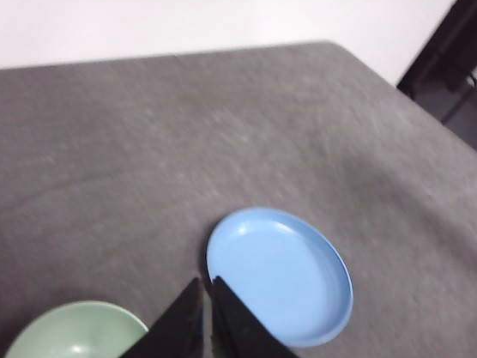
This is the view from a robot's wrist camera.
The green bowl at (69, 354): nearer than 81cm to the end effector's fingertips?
Yep
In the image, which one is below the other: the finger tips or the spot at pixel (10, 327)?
The spot at pixel (10, 327)
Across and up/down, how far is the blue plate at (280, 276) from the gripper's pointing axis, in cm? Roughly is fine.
Right 10cm / down 22cm
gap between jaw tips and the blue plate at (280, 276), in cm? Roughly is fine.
42cm
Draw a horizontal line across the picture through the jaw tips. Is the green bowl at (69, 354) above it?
Nope
